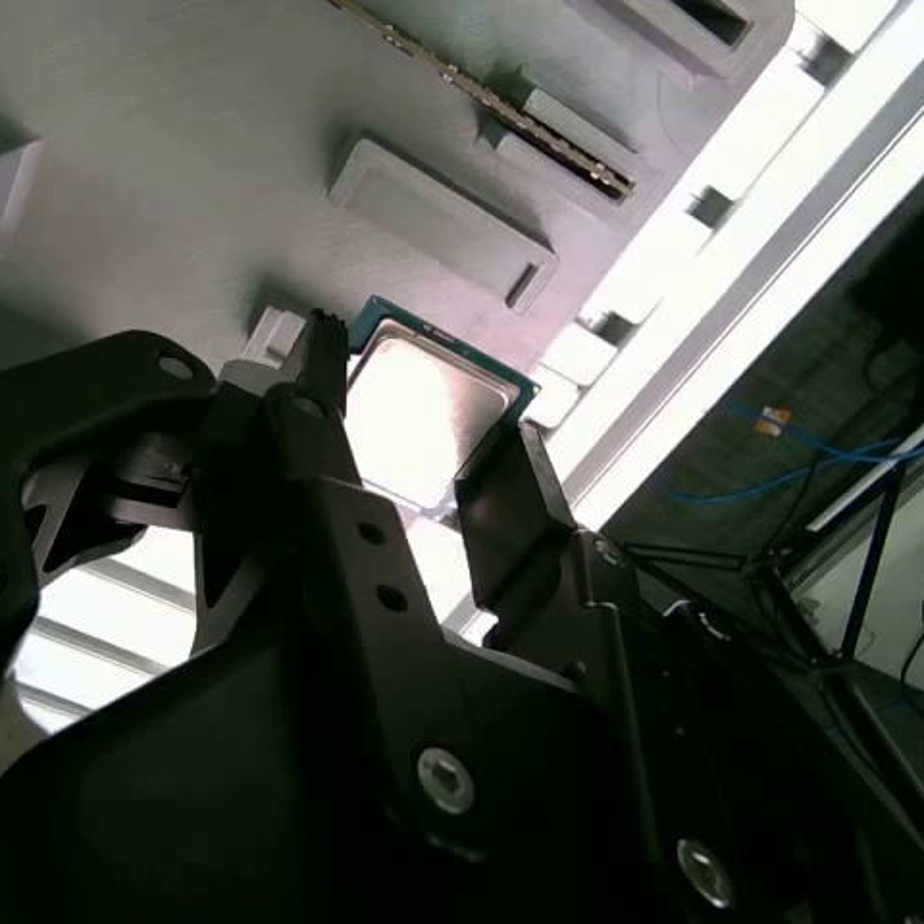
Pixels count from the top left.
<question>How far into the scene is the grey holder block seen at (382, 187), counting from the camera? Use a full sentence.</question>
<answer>The grey holder block seen at (382, 187) sits 18.4 cm from the camera.</answer>
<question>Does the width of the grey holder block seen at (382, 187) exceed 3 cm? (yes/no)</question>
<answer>no</answer>
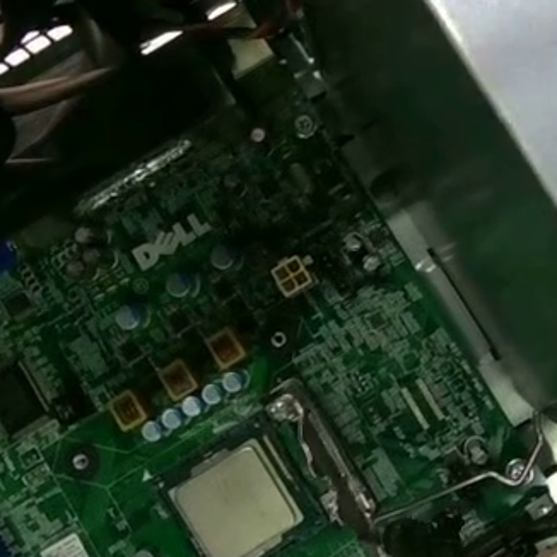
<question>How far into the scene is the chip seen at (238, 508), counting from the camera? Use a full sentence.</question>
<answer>The chip seen at (238, 508) sits 21.2 cm from the camera.</answer>
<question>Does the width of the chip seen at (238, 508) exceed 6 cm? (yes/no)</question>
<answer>no</answer>
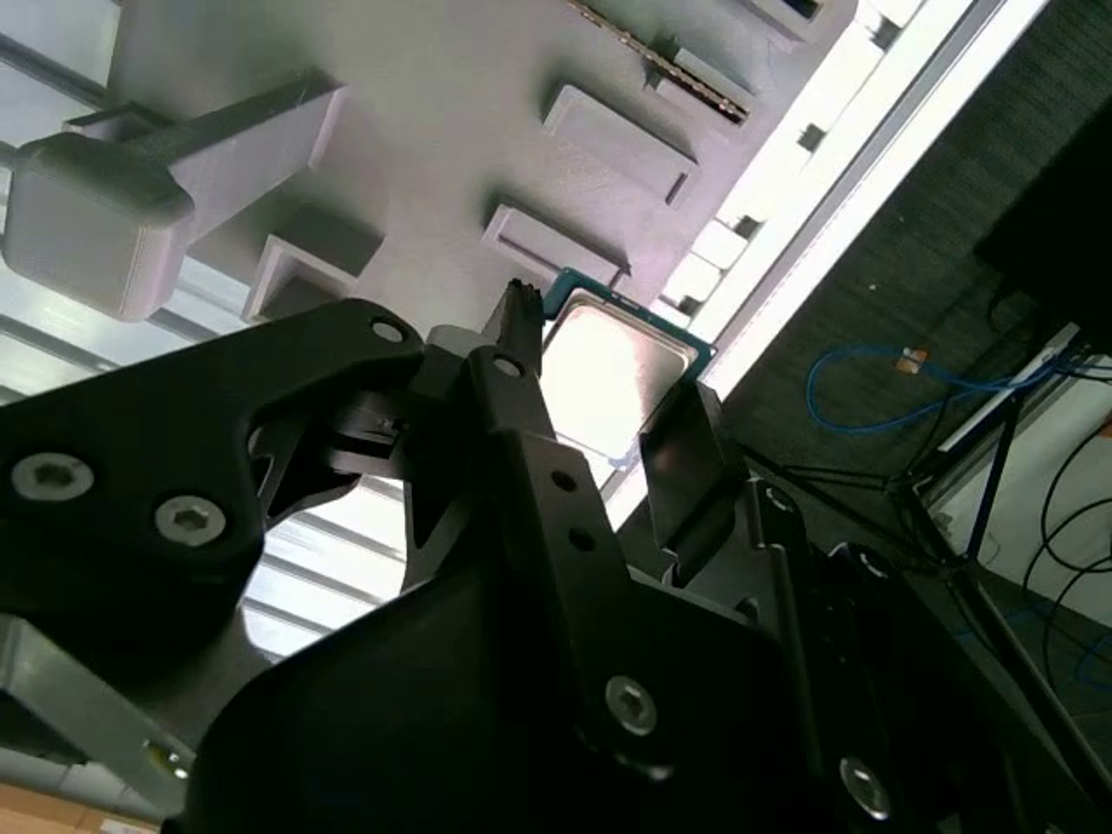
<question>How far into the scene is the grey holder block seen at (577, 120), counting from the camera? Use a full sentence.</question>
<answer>The grey holder block seen at (577, 120) sits 24.1 cm from the camera.</answer>
